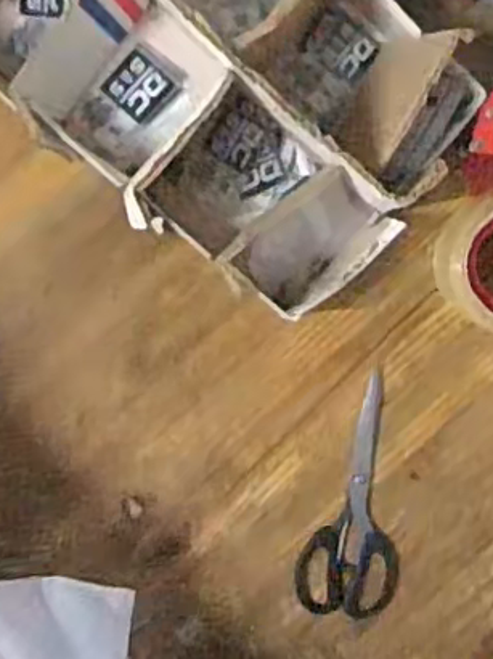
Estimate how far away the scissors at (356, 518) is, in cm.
68.4
